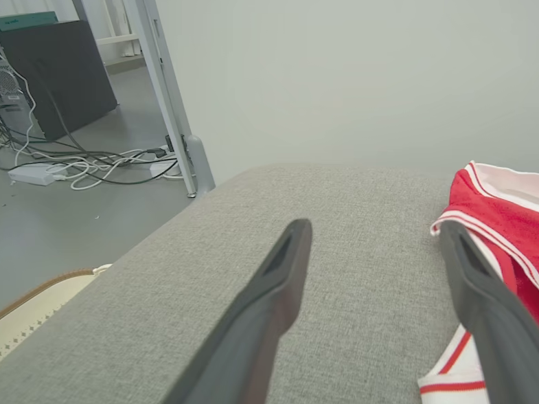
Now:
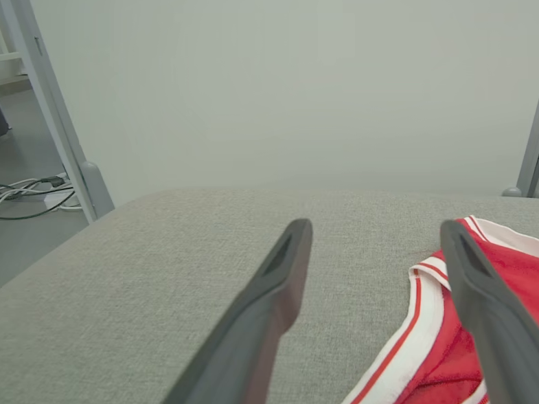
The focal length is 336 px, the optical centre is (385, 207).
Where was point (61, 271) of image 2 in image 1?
[197, 229]
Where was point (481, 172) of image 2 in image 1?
out of view
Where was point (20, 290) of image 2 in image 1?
[163, 243]
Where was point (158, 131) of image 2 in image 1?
[256, 109]
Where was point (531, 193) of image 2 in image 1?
out of view
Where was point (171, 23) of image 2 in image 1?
[277, 5]
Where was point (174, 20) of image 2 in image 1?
[279, 3]
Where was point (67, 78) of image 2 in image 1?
[180, 58]
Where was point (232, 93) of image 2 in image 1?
[327, 74]
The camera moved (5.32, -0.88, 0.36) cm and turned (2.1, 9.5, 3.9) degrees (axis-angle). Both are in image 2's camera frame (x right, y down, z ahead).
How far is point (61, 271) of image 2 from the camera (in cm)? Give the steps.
Match in image 1: (197, 229)
Lens distortion: too large to triangulate
Depth: about 28.0 cm
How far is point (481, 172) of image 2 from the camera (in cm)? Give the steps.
Match in image 1: out of view, so can't triangulate
Depth: about 69.1 cm
